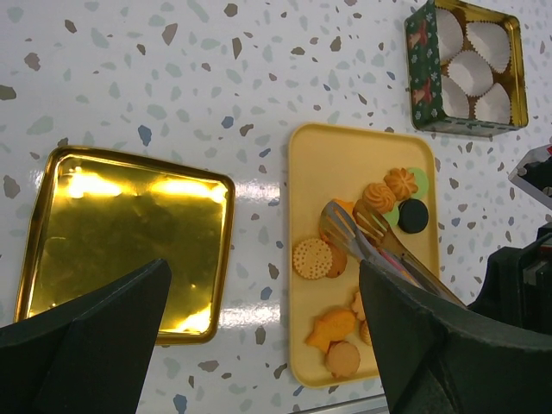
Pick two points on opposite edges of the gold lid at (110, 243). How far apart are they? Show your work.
Physical size ≈ 18.2 cm
Endpoints: (29, 230), (226, 262)
Apparent size = √((226 − 29)² + (262 − 230)²) = 200 px
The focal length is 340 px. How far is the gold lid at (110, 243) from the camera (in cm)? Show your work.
Distance = focal length × physical size ÷ apparent size = 340 × 18.2 ÷ 200 = 30.9 cm
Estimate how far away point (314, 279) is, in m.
0.378
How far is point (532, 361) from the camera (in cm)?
4.9
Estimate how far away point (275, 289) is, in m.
0.379
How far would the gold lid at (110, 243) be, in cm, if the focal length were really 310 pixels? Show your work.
Distance = focal length × physical size ÷ apparent size = 310 × 18.2 ÷ 200 = 28.2 cm
